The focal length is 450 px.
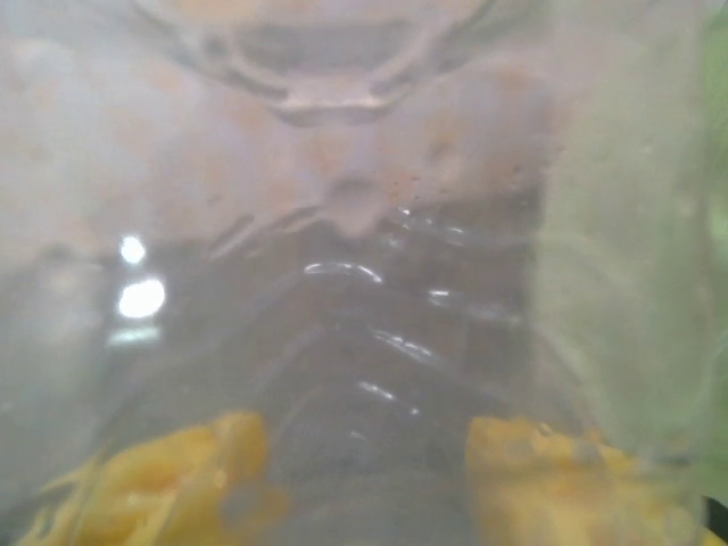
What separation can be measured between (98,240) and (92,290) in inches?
3.06

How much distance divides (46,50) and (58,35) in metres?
0.023

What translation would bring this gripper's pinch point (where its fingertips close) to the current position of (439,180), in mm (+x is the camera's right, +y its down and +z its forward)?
(86, -143, 447)

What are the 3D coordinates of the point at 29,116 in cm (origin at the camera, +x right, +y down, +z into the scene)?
(-36.7, -16.5, 47.6)

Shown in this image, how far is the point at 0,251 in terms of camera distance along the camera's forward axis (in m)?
0.614

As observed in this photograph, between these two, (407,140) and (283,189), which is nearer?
(407,140)

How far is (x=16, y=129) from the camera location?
19.14 inches

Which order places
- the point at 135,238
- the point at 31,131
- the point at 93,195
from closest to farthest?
the point at 31,131 → the point at 93,195 → the point at 135,238

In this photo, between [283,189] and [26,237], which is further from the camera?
[26,237]

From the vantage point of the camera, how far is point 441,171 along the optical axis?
1.761 feet

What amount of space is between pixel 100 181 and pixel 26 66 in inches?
5.43

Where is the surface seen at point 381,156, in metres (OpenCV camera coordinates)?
(0.015, -0.133, 0.524)

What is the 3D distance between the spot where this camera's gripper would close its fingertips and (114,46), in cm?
48.6

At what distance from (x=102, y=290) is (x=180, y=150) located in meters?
0.207

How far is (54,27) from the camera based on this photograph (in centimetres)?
41.4

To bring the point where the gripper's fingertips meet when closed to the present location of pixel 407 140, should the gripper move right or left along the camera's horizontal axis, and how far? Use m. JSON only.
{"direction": "right", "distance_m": 0.045}

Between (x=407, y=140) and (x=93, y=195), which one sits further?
(x=93, y=195)

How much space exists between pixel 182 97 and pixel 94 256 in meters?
0.266

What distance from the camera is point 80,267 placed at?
1.918ft

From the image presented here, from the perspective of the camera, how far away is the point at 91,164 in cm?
52.1

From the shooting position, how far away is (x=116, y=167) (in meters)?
0.524

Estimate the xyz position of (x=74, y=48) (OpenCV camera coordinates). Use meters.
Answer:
(-0.285, -0.214, 0.427)

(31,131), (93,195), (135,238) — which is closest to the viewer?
(31,131)

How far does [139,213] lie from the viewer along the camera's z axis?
1.880ft

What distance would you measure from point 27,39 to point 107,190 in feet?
0.576

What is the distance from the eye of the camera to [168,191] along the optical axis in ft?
1.808
